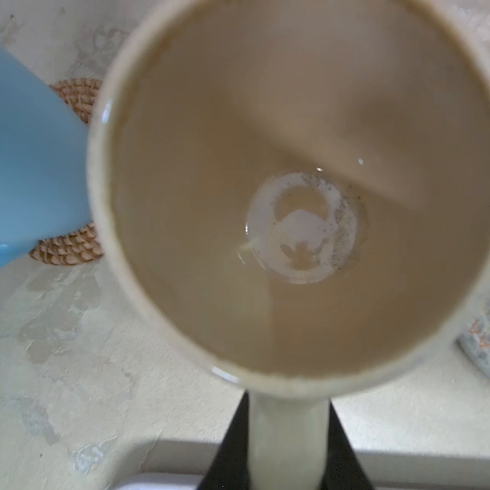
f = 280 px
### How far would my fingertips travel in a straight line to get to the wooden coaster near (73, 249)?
About 148 millimetres

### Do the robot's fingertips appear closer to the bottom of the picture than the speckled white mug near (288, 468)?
No

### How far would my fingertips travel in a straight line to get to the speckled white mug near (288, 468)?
About 37 millimetres

